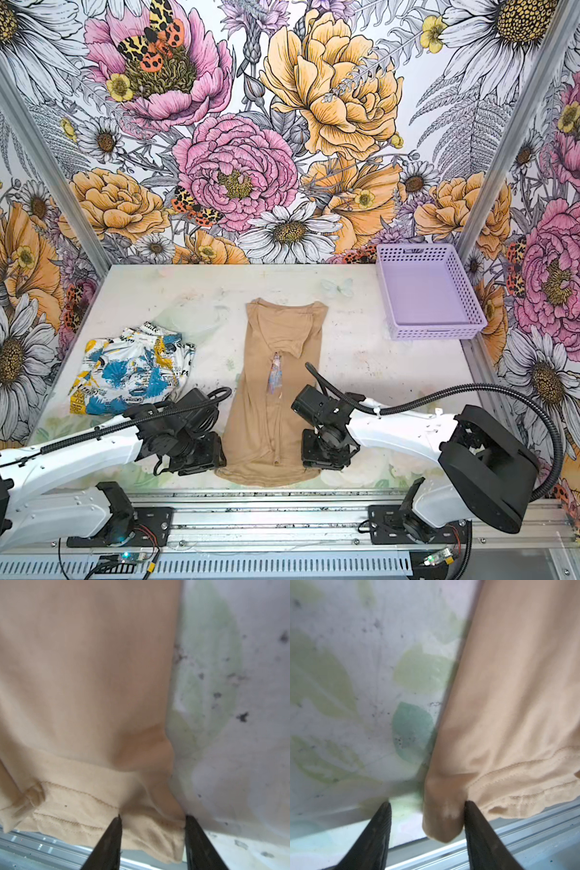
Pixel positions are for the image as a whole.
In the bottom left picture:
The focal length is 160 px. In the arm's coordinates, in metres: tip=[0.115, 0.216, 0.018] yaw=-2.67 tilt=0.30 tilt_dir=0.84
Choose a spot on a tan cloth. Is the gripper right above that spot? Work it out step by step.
Tan cloth: pixel (51, 680)
Spot straight below the gripper: (152, 822)
Error right in the image ≈ -0.039 m
Error up in the image ≈ 0.076 m
Image right, in the arm's axes = (cos(yaw), sin(yaw)) = (cos(-2.67), sin(-2.67)) = (-0.891, -0.454)
Image up, in the arm's axes = (-sin(yaw), cos(yaw)) = (0.454, -0.891)
Move = error right × image right + error up × image up = -0.039 × (-0.891, -0.454) + 0.076 × (0.454, -0.891) = (0.069, -0.050) m
Goal = tip + move = (0.115, 0.216) + (0.069, -0.050) = (0.184, 0.166) m
Distance to move = √(0.069² + (-0.050)²) = 0.085 m
Lined up (within 0.02 m)? 0.085 ≥ 0.02, so no
